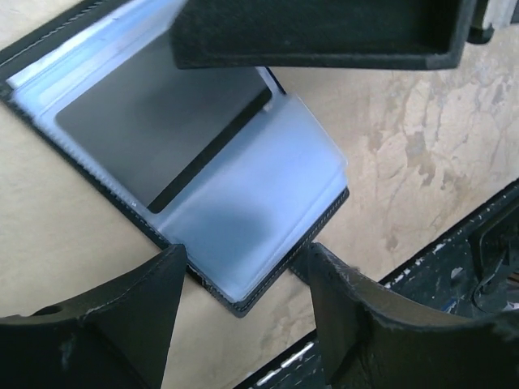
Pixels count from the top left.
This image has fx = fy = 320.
How far does the card holder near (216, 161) sit from the gripper fingertips?

approx. 46 millimeters

